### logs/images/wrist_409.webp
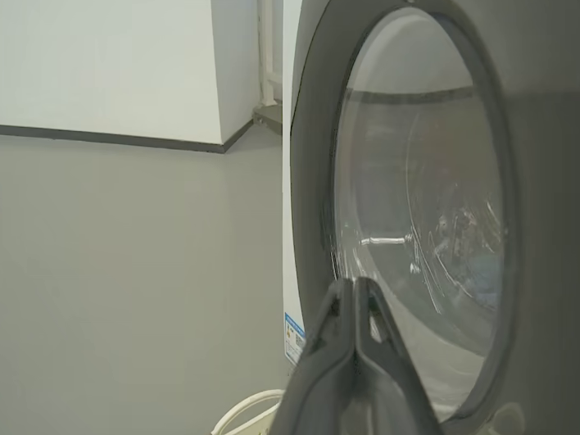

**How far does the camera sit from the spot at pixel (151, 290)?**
approximately 90.9 centimeters

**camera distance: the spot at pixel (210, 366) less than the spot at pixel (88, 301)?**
yes

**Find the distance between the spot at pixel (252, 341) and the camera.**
approximately 77.3 centimeters

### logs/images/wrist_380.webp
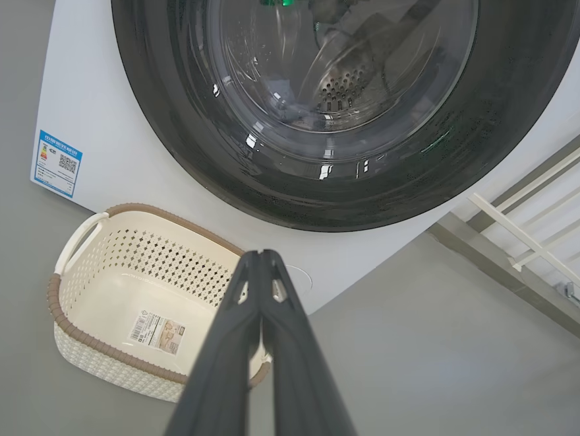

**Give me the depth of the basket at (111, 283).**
approximately 47.7 centimeters

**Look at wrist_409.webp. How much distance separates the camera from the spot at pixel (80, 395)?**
approximately 67.4 centimeters

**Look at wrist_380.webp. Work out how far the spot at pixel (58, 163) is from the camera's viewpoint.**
approximately 44.9 centimeters

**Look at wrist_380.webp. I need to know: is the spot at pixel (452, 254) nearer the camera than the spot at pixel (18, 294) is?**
no

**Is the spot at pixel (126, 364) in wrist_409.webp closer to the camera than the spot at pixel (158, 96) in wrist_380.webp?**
no

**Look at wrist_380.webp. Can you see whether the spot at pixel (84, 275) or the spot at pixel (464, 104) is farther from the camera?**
the spot at pixel (84, 275)

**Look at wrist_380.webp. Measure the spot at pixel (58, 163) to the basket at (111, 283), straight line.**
approximately 19.8 centimeters

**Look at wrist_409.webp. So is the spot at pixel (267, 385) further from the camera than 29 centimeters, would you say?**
yes

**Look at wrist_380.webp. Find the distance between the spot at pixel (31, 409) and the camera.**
approximately 33.7 centimeters

